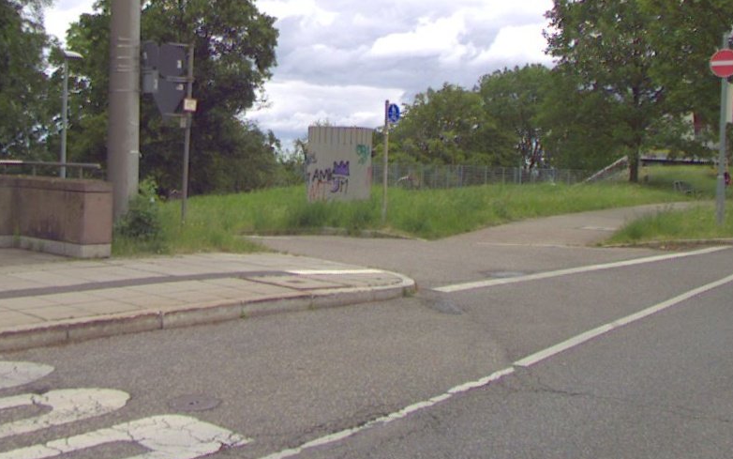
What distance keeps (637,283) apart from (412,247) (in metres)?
4.50

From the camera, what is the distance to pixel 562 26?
2082 inches

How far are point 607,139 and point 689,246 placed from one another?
34769 mm

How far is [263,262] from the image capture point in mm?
11680

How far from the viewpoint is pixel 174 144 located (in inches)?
1775

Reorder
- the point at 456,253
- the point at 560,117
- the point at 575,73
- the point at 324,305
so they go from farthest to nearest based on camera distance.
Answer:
the point at 560,117 → the point at 575,73 → the point at 456,253 → the point at 324,305

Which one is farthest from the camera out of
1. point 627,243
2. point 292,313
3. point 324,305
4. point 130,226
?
point 627,243

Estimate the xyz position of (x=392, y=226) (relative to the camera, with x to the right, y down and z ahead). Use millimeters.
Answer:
(481, -65, 20403)

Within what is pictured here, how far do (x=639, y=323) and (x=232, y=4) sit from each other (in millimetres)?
36569

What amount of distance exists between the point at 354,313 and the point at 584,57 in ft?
138

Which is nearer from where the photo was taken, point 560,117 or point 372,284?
point 372,284

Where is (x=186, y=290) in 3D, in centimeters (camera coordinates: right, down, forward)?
(-168, 56, 857)

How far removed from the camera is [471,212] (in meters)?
22.1

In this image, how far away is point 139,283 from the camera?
8829mm

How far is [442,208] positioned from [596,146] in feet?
106

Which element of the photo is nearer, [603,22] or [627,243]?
[627,243]

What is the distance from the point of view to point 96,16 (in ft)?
153

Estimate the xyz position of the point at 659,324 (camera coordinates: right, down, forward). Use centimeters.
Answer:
(270, 84, 957)

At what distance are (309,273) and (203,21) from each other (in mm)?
34963

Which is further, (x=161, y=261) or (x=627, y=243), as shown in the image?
(x=627, y=243)

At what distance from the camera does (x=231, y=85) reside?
45.1 meters

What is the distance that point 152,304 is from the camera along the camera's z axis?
7829mm

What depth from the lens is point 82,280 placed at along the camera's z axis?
8.82 meters
